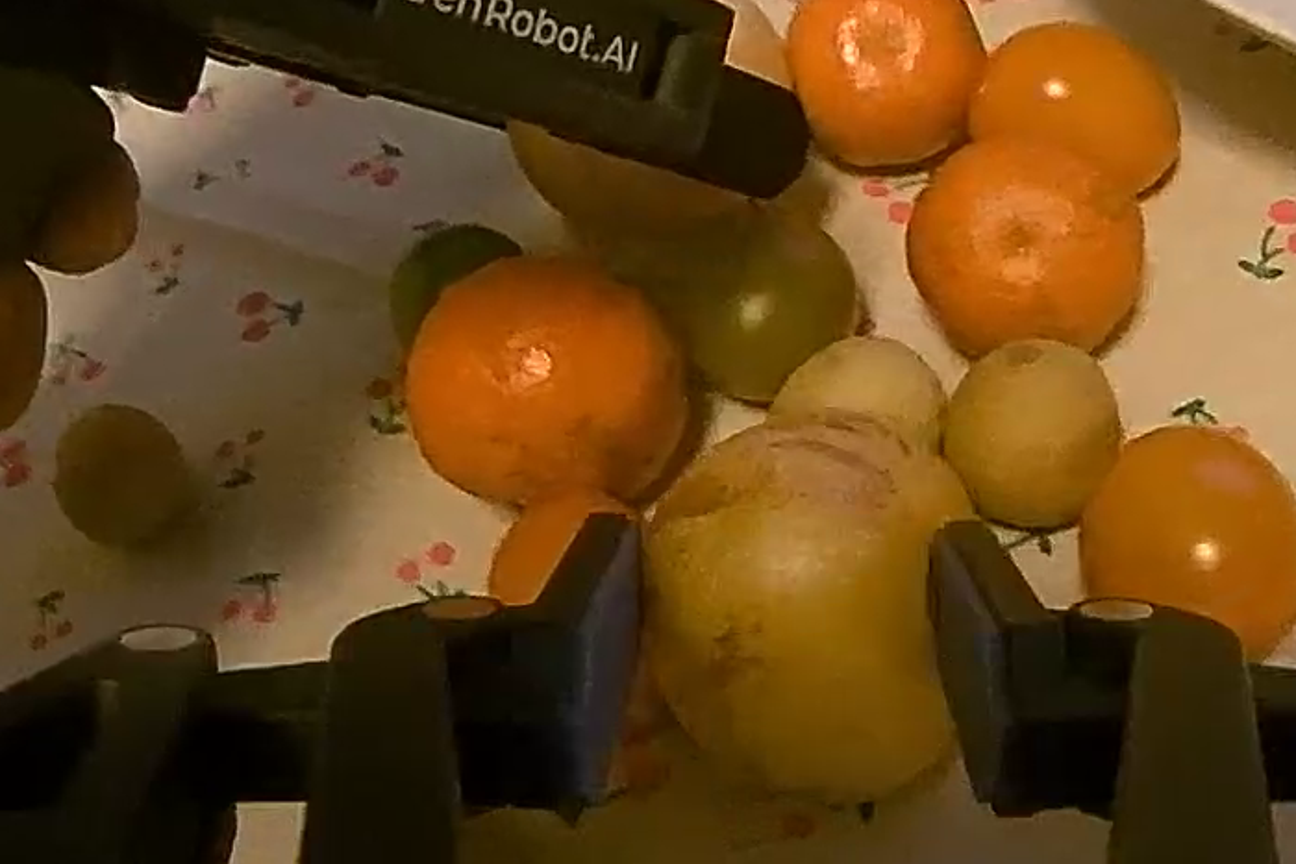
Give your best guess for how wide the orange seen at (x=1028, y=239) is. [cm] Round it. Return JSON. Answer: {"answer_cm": 4}
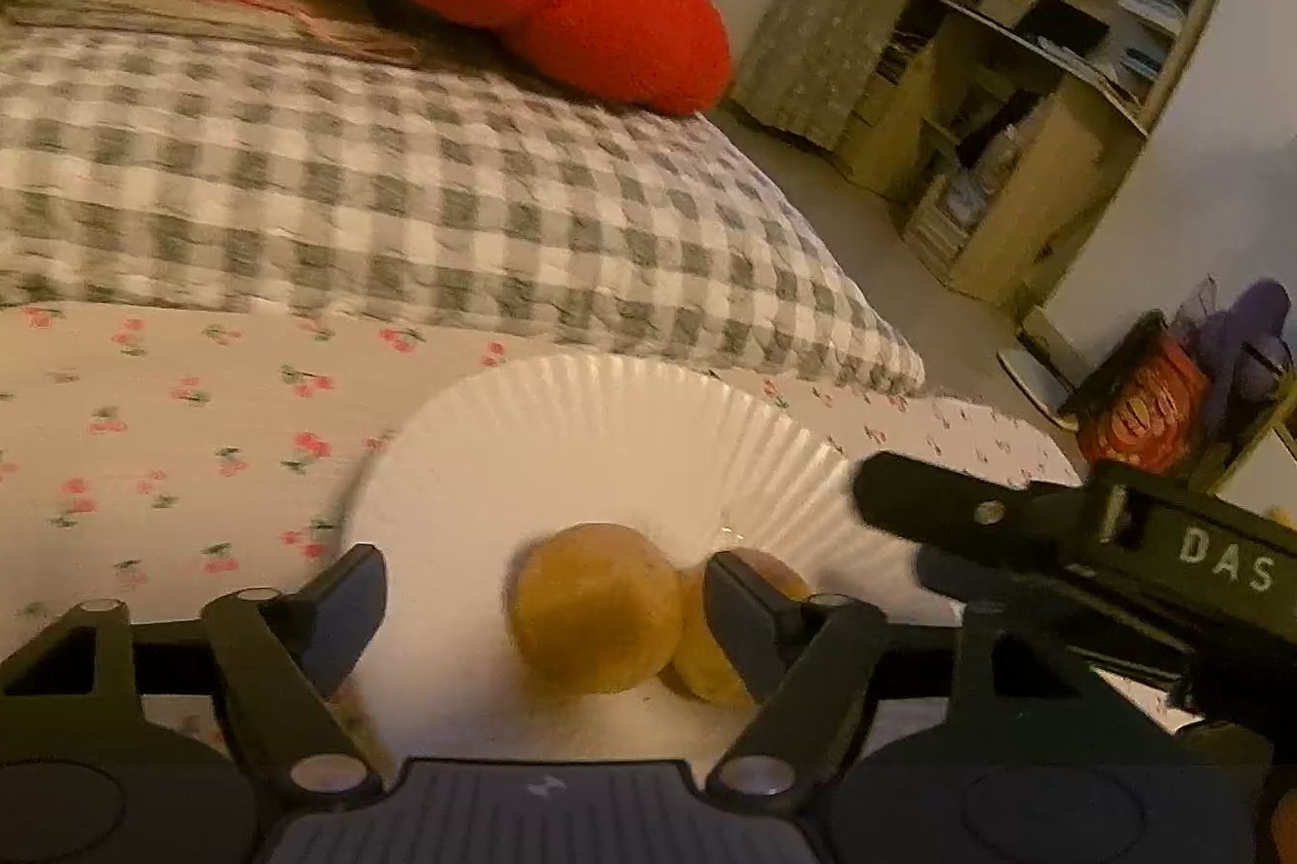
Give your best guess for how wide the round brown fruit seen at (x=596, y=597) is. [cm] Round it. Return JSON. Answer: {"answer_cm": 5}
